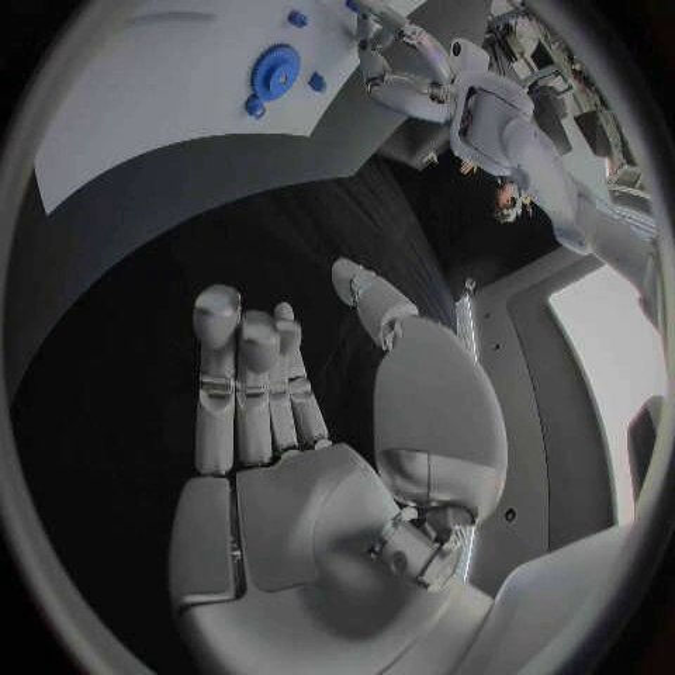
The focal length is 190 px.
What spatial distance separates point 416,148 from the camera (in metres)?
1.053

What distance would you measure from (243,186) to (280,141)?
0.313 feet

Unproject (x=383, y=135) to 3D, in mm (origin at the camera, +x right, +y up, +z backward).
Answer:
(179, 564, -508)

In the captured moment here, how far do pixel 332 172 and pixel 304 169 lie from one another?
0.185 meters

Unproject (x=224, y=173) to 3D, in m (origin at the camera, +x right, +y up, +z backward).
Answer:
(-0.167, 0.202, -0.224)

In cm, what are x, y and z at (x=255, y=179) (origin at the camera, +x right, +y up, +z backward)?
(-14.8, 24.3, -30.1)

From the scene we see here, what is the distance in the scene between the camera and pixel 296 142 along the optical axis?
287mm

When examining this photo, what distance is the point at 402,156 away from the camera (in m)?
1.094

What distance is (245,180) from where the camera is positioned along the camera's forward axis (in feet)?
0.922

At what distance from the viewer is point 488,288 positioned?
8.554 feet

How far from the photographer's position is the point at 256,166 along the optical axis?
0.888 feet

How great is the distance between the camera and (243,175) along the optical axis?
26.4 cm

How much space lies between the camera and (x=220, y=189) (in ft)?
0.803

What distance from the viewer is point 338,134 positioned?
1.156ft
